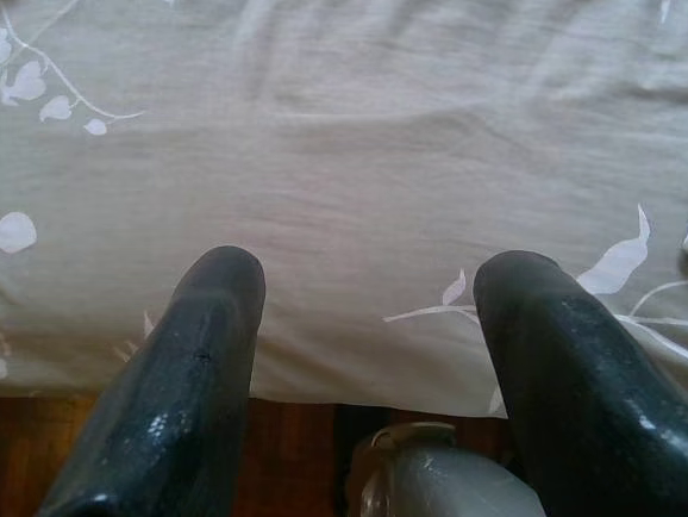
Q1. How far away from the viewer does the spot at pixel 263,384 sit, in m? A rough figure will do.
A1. The camera is 0.26 m from the spot at pixel 263,384.

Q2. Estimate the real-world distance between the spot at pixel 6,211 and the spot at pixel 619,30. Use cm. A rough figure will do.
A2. Roughly 33 cm.

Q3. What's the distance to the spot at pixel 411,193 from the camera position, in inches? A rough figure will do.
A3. The camera is 10 in from the spot at pixel 411,193.

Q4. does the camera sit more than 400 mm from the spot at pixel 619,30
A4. no

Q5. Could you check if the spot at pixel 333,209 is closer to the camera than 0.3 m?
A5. yes

